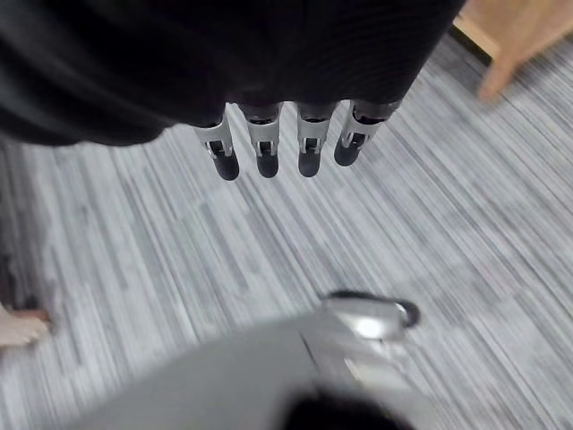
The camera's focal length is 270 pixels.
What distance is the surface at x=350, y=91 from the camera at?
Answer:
8.3 centimetres
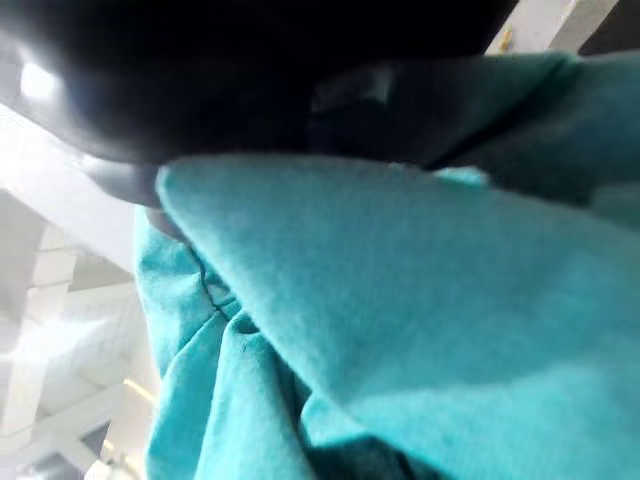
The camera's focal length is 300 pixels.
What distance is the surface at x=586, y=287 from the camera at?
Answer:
4.1 centimetres
